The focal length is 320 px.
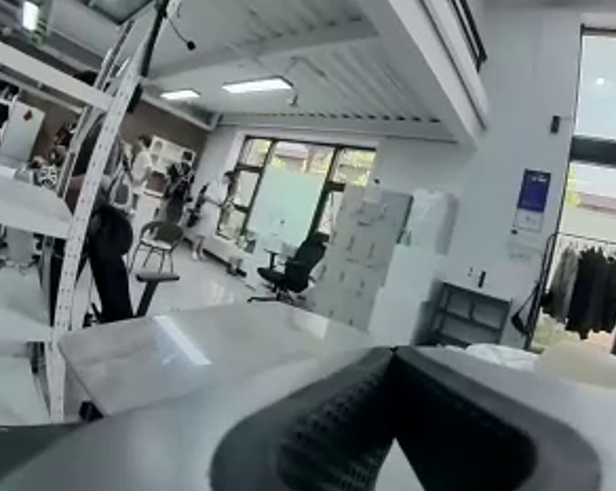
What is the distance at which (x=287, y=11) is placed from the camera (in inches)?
92.19

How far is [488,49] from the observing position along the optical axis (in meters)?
3.19

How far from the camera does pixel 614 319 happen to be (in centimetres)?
204.5

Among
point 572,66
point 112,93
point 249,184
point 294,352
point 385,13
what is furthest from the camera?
point 249,184

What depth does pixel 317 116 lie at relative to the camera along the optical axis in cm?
481.0

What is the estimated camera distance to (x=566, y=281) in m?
2.42

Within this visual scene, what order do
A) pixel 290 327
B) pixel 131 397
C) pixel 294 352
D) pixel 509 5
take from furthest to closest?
pixel 509 5
pixel 290 327
pixel 294 352
pixel 131 397

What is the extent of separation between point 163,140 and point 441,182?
475.5 centimetres

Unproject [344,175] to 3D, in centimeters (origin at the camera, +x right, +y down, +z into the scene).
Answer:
(53.7, -104.8, 473.3)

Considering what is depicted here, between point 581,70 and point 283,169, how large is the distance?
4767 millimetres

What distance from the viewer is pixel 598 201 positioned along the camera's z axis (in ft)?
8.19

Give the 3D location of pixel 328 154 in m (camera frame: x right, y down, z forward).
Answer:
(0.287, -1.432, 4.941)

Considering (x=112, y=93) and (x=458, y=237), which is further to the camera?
(x=458, y=237)

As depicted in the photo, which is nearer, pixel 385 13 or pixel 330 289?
pixel 385 13

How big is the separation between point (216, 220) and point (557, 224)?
5037 mm

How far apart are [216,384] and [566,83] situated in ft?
13.89

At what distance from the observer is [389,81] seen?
2.97 metres

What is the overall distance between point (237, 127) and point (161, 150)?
141.4 cm

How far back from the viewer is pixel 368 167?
450.1 centimetres

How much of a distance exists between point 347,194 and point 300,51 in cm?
176.6

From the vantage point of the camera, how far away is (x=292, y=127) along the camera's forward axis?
5173mm

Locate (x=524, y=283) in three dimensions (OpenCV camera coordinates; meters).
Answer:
(2.167, 0.460, 2.794)

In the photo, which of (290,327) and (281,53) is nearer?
(290,327)
